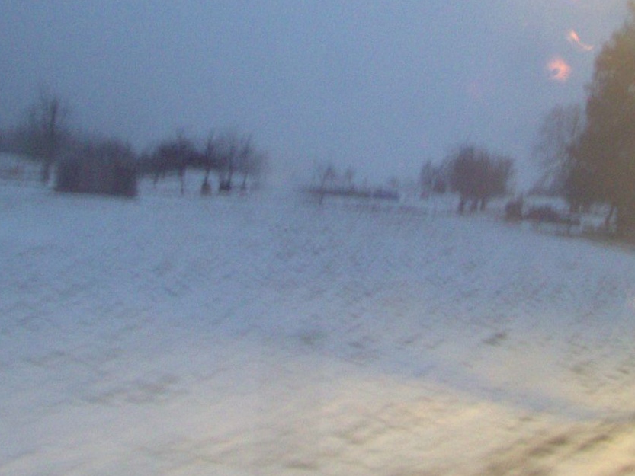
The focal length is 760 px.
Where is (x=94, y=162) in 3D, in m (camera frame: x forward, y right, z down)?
(57.12, -16.81, -5.47)

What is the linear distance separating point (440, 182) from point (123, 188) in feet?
102

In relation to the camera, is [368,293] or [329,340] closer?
[329,340]

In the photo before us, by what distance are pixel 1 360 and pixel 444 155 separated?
69.4 metres

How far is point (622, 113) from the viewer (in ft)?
167

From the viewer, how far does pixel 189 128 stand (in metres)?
74.9

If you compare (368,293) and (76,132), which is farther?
(76,132)

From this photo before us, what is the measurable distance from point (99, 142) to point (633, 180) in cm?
3954

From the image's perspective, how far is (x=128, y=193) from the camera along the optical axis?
2370 inches

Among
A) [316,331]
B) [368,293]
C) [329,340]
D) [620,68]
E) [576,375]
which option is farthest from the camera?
[620,68]

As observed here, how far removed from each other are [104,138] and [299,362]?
53.7 metres

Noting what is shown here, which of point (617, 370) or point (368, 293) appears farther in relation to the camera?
point (368, 293)

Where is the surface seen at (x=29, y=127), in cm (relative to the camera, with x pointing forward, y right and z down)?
(7471, -2845, -1052)

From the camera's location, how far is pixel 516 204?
227 feet

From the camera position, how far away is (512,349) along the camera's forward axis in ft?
37.4

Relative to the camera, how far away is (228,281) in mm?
16232

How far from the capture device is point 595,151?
2073 inches

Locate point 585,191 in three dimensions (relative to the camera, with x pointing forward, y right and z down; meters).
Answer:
(52.69, 18.61, -3.12)

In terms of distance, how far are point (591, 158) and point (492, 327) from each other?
4545 centimetres

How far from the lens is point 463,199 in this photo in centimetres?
7679

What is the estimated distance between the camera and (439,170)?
76144 millimetres

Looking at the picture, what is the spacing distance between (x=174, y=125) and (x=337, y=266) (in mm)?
57428

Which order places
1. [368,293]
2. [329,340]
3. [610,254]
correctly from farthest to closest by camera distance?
1. [610,254]
2. [368,293]
3. [329,340]
